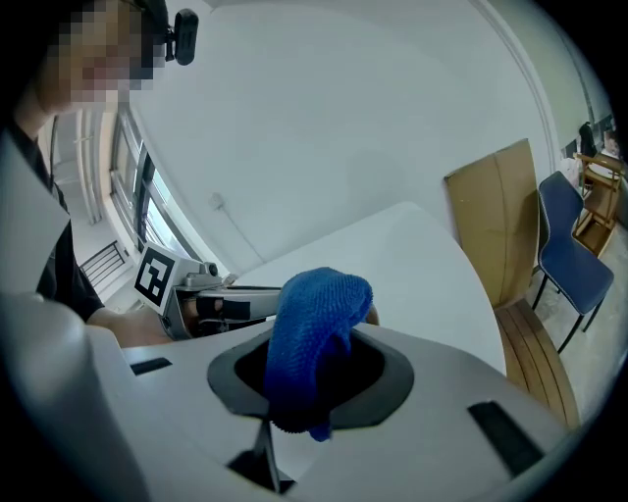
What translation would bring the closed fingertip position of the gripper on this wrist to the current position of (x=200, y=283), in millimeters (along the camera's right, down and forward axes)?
(-135, -8, 50)

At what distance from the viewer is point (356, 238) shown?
0.428 m

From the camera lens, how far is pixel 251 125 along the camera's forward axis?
0.529 metres

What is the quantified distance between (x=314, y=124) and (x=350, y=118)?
14.3 cm

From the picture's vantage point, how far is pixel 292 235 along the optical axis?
2.530ft

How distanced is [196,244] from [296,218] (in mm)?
1600

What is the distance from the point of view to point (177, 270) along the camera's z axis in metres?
0.131

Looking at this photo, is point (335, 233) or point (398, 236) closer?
point (398, 236)

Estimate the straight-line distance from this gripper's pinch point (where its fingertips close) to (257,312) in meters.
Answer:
0.071

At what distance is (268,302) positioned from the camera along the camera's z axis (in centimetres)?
15.6

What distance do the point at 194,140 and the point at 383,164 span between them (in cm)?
101.3

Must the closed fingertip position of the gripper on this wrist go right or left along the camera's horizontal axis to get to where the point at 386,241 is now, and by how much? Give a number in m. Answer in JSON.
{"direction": "right", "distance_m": 0.174}

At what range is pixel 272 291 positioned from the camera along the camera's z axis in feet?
0.543

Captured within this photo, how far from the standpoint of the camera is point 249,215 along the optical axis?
774mm

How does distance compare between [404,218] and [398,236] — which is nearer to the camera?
[398,236]

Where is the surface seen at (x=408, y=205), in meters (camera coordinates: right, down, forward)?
(0.281, -0.126, 0.391)

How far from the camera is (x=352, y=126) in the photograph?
0.466 metres

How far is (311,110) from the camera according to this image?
46.2 centimetres

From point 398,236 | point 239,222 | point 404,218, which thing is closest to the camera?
point 398,236

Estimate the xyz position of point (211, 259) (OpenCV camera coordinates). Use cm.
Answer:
(-125.9, 14.3, 160.6)

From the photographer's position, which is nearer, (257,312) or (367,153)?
(257,312)

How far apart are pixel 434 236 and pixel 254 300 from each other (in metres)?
0.312

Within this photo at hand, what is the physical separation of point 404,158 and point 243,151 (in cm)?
71.3

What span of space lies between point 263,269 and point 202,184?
2.130ft

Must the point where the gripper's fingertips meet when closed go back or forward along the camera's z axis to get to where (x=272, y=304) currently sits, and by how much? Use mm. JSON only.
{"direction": "forward", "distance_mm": 52}

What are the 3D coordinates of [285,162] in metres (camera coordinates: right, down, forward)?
(-0.128, -0.376, 0.594)

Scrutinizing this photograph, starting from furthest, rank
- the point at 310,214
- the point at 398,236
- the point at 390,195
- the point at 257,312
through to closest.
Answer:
1. the point at 310,214
2. the point at 390,195
3. the point at 398,236
4. the point at 257,312
